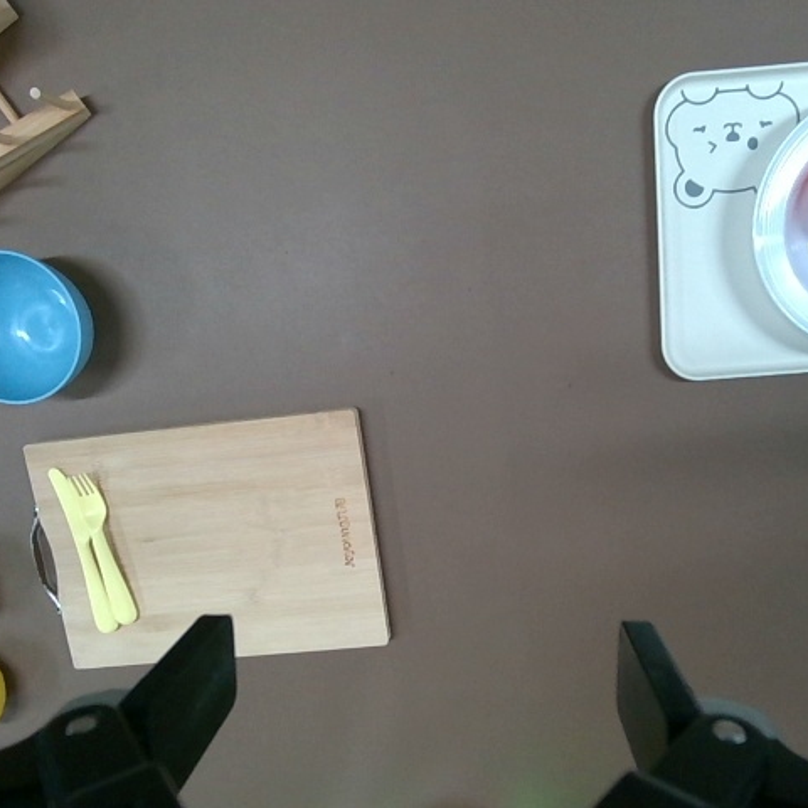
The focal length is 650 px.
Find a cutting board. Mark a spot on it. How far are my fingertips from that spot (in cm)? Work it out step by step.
Where the fingertips would meet: at (427, 657), depth ≈ 16.4 cm
Cutting board: at (239, 520), depth ≈ 63.2 cm
Forward = object depth − fingertip depth = 63.2 − 16.4 = 46.8 cm
Right of the fingertips ≈ -21.1 cm
Down from the fingertips ≈ 4.4 cm
Distance = √(forward² + right² + down²) = √(46.8² + (-21.1)² + 4.4²) = 51.5 cm
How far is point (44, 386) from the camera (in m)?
0.599
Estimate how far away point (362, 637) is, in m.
0.648
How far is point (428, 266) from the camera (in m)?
0.599
